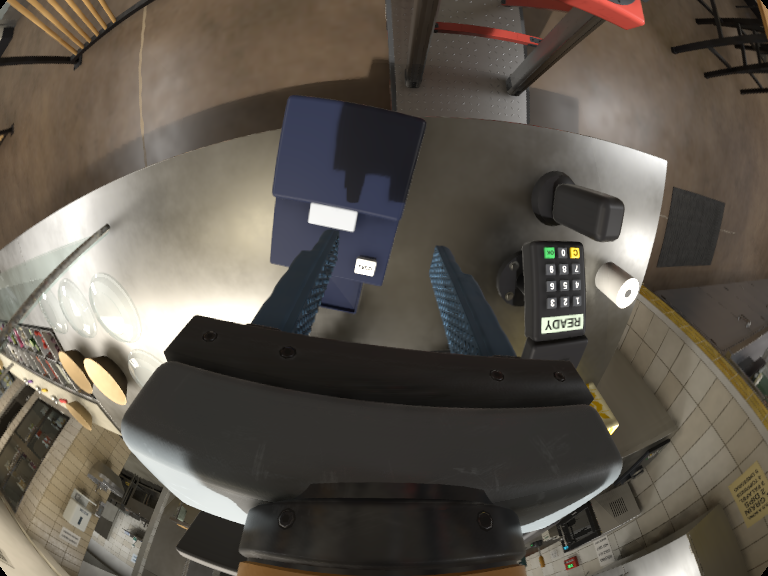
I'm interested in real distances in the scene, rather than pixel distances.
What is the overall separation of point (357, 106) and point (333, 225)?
0.12 m

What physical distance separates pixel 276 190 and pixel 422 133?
6.15 inches

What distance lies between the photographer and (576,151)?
0.34 meters

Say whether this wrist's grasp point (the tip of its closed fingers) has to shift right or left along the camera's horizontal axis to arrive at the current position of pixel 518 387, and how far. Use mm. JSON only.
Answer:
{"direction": "right", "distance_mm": 37}

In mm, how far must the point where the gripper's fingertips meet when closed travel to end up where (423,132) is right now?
134

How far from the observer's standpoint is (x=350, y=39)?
872 mm

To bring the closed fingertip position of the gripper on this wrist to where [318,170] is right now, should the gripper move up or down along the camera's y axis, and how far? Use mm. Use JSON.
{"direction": "up", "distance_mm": 89}

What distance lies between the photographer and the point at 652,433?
0.89 metres

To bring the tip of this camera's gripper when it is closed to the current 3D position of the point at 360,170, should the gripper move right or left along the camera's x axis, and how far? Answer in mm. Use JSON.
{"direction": "left", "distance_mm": 24}

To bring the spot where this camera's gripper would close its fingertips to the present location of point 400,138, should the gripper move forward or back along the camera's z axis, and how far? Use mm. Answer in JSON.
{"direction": "forward", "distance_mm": 39}

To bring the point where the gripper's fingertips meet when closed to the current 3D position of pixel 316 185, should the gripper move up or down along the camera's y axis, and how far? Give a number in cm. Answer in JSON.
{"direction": "up", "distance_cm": 7.6}

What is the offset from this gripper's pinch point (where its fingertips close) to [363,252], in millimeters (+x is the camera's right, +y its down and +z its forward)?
(-24, -14, 113)

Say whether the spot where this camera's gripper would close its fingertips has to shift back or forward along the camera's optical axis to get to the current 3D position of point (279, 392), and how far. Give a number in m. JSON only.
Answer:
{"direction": "back", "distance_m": 0.148}

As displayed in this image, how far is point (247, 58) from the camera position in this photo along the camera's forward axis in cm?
88.0

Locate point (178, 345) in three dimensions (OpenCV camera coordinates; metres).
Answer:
(-0.057, 0.016, 0.064)

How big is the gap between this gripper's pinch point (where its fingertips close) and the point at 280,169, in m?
0.15

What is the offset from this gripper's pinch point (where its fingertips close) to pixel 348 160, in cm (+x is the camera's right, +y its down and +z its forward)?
(-3.5, -9.7, 4.9)

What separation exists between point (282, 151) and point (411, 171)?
5.11 inches

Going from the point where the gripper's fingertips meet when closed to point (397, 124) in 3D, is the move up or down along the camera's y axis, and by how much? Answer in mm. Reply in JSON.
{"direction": "up", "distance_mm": 128}

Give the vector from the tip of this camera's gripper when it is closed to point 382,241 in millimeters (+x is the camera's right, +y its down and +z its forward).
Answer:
(-3, -26, 106)
